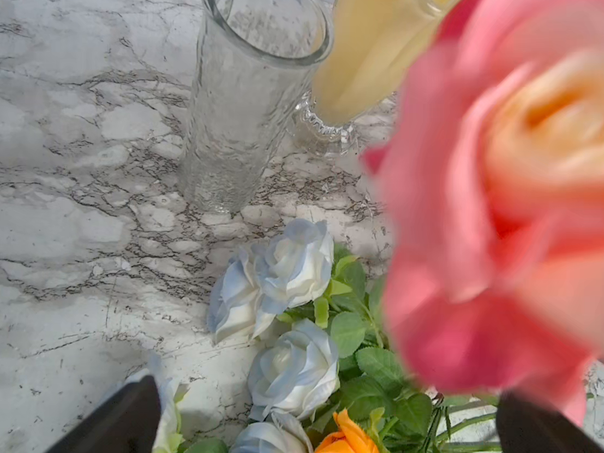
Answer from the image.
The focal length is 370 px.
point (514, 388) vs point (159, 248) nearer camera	Point (514, 388)
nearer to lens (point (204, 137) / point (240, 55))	Point (240, 55)
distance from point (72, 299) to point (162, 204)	97 mm
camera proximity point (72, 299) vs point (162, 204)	Point (72, 299)
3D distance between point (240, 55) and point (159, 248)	194 mm
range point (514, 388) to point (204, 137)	231 mm
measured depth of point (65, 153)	330 mm
